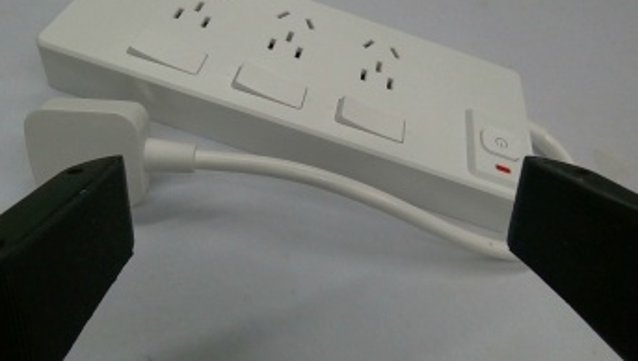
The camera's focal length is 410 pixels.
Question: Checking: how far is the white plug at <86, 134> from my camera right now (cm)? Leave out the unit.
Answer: 12.3

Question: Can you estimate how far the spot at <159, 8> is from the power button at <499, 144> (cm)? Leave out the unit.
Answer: 16.1

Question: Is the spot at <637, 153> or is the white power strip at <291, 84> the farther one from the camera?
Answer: spot at <637, 153>

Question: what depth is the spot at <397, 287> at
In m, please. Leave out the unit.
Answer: 0.158

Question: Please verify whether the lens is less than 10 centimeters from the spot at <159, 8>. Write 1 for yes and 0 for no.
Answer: 0

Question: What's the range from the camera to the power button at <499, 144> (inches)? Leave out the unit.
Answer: 7.0

